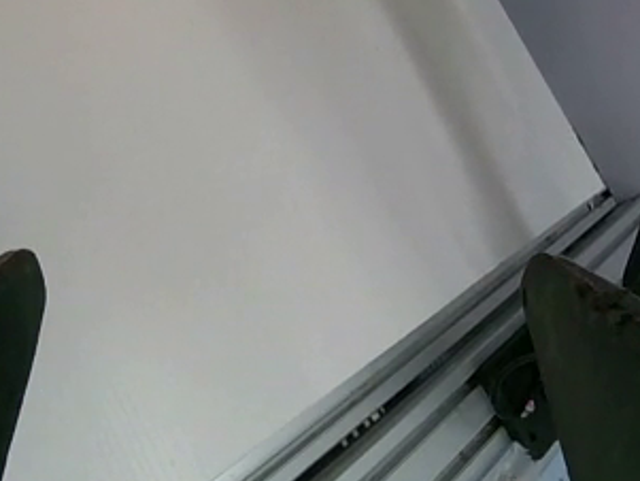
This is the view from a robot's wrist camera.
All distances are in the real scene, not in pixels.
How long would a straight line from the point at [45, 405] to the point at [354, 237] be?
23.8 cm

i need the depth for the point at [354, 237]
53.7 cm

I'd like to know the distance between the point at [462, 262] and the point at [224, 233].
21.6 cm

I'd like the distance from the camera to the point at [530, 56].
89.5 cm

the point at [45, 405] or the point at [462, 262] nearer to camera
the point at [45, 405]

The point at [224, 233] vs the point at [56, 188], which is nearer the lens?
the point at [56, 188]

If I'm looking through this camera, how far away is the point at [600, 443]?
11.9 cm

